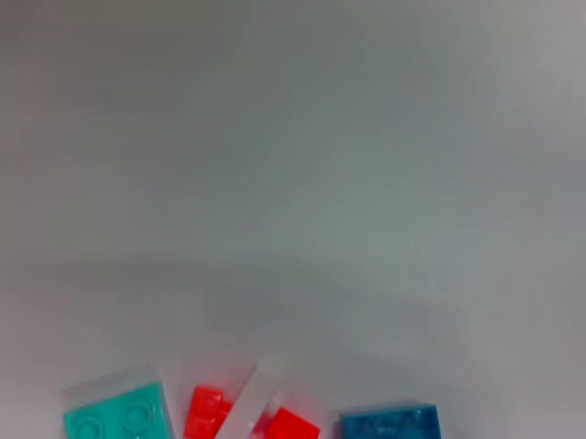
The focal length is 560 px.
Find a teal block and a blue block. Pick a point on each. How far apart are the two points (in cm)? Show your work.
Teal block: pixel (120, 422), depth ≈ 17.9 cm
Blue block: pixel (391, 425), depth ≈ 18.5 cm
Offset in the image plane ≈ 8.7 cm
Depth offset = 18.5 - 17.9 = 0.6 cm
Distance = √(offset in the image plane² + depth offset²) = √(8.7² + 0.6²) = 8.7 cm
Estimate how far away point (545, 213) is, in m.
0.21
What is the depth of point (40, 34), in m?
0.21
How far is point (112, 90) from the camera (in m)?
0.21
